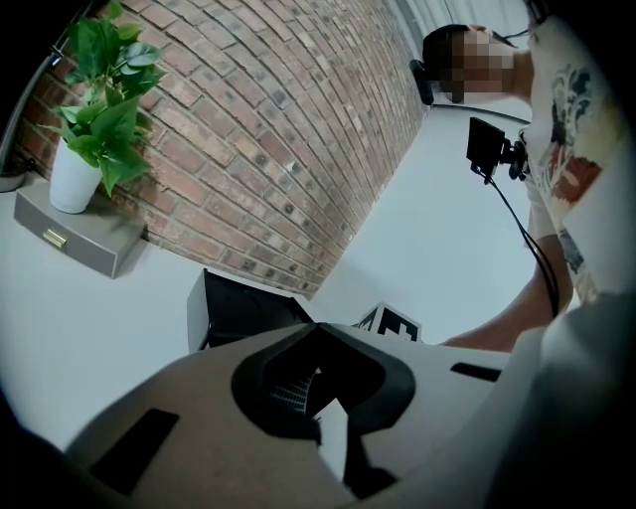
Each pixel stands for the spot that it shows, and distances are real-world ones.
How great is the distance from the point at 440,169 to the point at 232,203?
1104mm

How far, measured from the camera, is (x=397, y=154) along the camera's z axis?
2.575ft

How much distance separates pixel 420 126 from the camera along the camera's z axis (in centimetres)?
85.3

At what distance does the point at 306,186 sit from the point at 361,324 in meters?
0.470

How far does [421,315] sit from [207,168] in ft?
2.957

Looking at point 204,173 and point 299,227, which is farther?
point 299,227

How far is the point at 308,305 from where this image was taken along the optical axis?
67.0cm

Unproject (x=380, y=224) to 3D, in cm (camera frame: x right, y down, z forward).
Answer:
(35.4, -15.0, 78.9)

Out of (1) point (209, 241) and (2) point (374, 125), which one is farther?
(2) point (374, 125)

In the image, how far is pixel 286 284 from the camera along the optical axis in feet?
2.139

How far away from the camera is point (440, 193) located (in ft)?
2.165

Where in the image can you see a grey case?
[70,240]

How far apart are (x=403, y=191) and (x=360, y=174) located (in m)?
0.330

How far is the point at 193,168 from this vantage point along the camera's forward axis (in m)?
0.276

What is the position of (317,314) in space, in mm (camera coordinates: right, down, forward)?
(6, 281, 634)

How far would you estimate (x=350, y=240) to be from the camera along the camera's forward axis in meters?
0.828

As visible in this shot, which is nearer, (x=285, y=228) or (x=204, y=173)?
(x=204, y=173)

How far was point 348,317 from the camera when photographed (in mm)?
702
